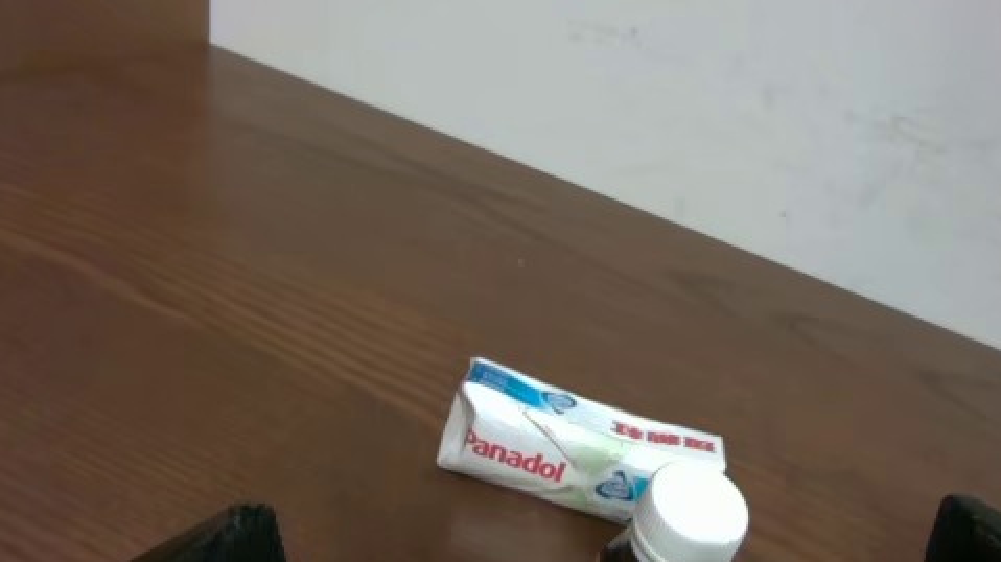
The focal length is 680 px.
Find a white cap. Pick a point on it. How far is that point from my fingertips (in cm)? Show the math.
Where the fingertips would meet: at (583, 534), depth ~ 9.5 cm
White cap: at (690, 523), depth ~ 18.3 cm
Ahead = object depth - fingertip depth = 18.3 - 9.5 = 8.8 cm
Right of the fingertips ~ 2.8 cm
Down from the fingertips ~ 2.8 cm
Total distance = sqrt(ahead**2 + right**2 + down**2) = sqrt(8.8**2 + 2.8**2 + 2.8**2) = 9.6 cm
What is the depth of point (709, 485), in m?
0.194
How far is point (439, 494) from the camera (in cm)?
30.5
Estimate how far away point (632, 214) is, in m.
0.627
